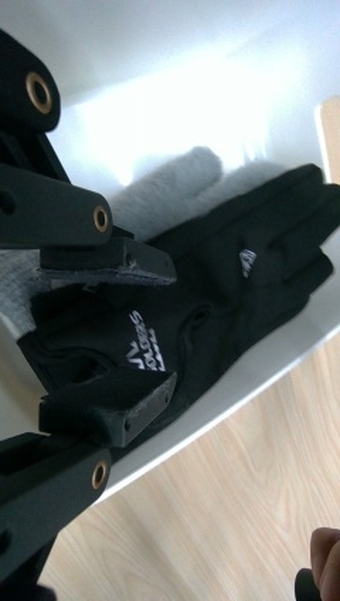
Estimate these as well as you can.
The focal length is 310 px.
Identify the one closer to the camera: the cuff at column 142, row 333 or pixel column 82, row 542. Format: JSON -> {"answer": "cuff at column 142, row 333"}
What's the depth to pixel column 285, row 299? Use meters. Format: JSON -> {"answer_m": 0.193}
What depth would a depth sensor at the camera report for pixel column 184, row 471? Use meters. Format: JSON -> {"answer_m": 0.292}
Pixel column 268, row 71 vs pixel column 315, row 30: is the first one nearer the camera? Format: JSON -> {"answer": false}
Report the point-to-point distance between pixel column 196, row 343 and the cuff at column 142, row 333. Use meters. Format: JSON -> {"answer_m": 0.030}
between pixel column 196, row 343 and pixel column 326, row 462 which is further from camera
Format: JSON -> {"answer": "pixel column 326, row 462"}
